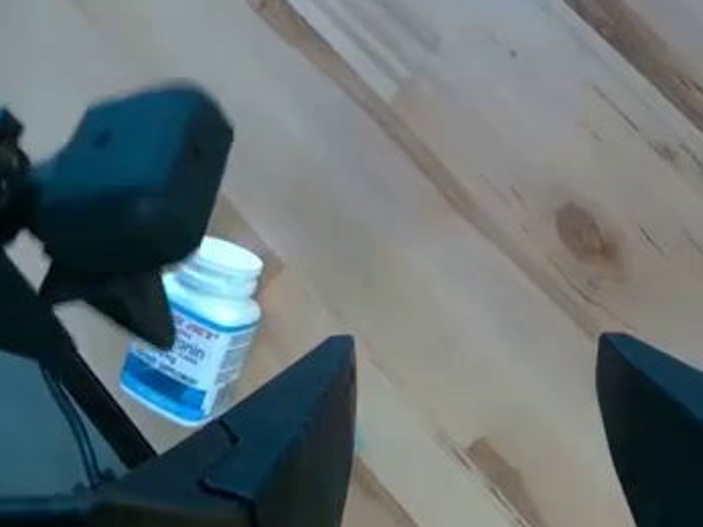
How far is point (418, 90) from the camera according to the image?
0.995ft

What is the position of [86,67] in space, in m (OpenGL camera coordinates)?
(-0.145, 0.108, -0.375)

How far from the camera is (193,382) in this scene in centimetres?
32.0

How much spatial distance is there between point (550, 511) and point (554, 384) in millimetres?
60

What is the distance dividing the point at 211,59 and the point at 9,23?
0.449 ft

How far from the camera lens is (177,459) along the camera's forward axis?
0.067 metres

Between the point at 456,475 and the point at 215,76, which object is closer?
the point at 456,475

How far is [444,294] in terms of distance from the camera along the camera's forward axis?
307 millimetres

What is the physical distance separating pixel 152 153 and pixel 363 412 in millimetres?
201

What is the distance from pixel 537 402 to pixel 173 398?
6.78 inches

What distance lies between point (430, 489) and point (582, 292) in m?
0.121

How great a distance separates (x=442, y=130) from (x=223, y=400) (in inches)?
6.85

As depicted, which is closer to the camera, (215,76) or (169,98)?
(169,98)

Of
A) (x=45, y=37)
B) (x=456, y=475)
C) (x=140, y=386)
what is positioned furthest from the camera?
(x=45, y=37)

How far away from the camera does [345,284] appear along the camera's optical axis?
0.326 meters

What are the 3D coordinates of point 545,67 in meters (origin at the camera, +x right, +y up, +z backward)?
(0.086, 0.086, -0.280)

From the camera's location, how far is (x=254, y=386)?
35.0 cm

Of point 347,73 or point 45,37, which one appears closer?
point 347,73

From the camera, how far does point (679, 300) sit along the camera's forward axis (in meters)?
0.267

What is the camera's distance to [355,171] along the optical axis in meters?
0.319

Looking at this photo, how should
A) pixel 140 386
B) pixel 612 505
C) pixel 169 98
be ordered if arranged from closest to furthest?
pixel 169 98 → pixel 612 505 → pixel 140 386

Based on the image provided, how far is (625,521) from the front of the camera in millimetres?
283

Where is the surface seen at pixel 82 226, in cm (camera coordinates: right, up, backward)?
(-6.4, 0.9, -16.5)
